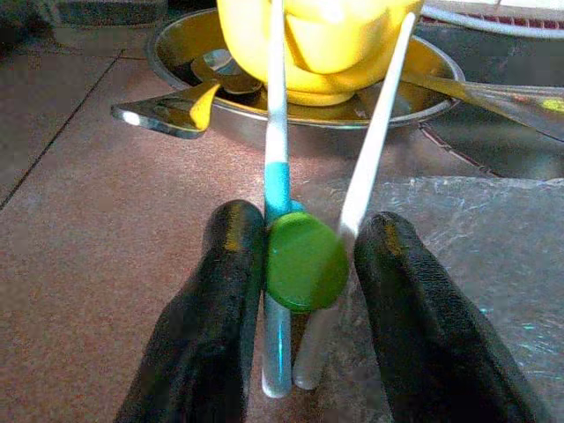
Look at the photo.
What's the camera's distance to the spot at pixel [58, 236]? Reply in plain English.
It's roughly 5.0 inches from the lens.
camera to the green cap at pixel [305, 262] distance pls
Reply in plain English.
It's 3.7 inches away.
Figure out whether the spot at pixel [64, 184] or the spot at pixel [92, 403] is nearer the camera. Reply in plain English.
The spot at pixel [92, 403] is in front.
